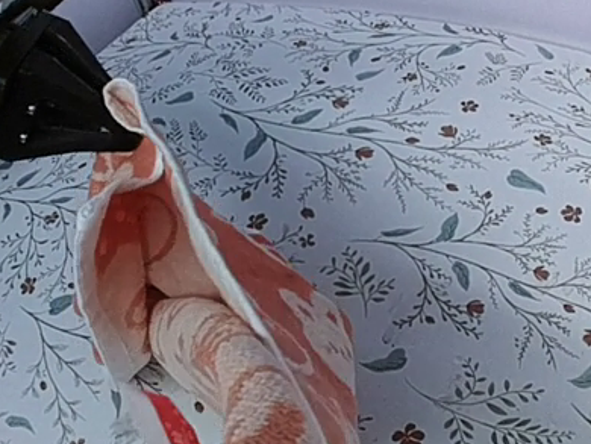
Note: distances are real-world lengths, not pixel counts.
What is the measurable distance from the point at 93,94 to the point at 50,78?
26 mm

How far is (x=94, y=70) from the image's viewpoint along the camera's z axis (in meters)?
0.255

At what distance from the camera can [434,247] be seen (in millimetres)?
344

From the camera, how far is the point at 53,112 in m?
0.263

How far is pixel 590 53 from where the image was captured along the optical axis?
0.455 m

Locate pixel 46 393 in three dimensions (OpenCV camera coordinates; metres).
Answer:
(-0.181, 0.121, 0.330)

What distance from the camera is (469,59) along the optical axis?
478 millimetres

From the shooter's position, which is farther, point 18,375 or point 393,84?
point 393,84

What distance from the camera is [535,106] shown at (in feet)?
1.362

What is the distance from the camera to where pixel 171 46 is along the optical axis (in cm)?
61.5

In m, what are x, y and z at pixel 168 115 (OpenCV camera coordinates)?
(-0.129, -0.109, 0.512)

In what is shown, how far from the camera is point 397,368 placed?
29.4cm

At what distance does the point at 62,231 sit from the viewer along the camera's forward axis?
435mm

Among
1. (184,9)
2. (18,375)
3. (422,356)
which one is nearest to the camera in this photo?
(422,356)

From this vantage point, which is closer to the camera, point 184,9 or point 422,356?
point 422,356

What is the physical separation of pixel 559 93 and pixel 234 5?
43.6 cm

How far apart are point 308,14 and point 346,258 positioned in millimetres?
370

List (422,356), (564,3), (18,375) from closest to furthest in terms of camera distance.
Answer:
(422,356)
(18,375)
(564,3)

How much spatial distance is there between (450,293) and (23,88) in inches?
10.84

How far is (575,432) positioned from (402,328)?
0.124 meters

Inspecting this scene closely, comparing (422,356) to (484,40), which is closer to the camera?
(422,356)

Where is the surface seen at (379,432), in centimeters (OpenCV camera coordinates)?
(4.7, 11.8, 27.0)

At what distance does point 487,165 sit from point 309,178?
140mm
